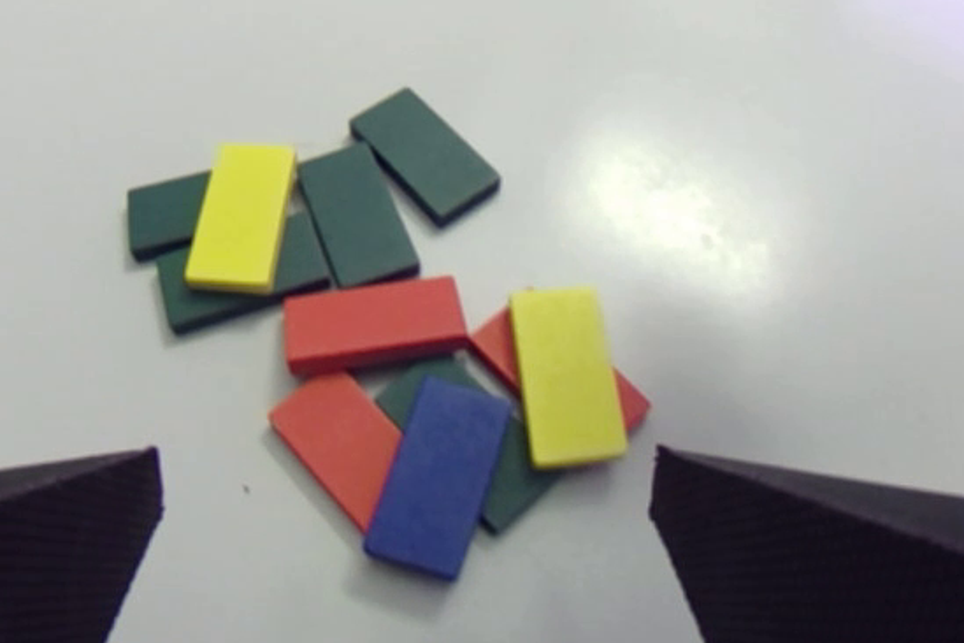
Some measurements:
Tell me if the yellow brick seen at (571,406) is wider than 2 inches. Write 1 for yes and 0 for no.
0
